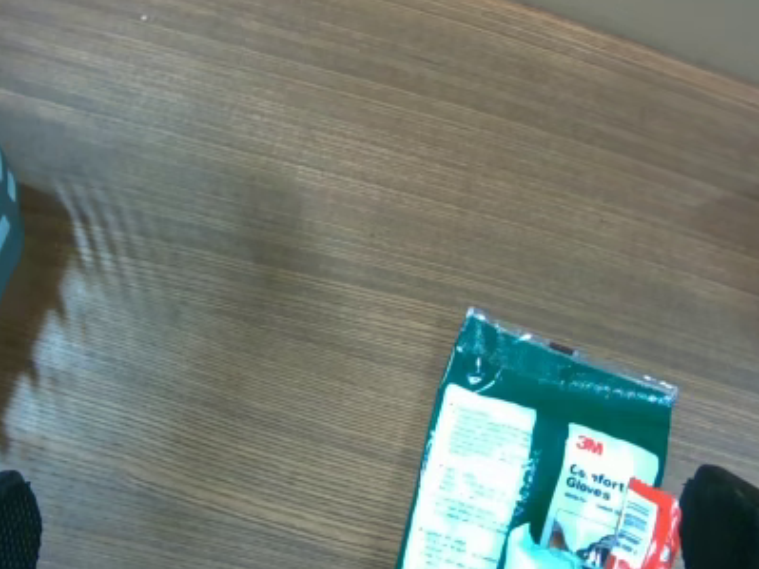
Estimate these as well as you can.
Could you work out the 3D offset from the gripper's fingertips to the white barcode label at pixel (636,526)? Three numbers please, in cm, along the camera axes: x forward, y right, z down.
[23.9, 15.1, 9.7]
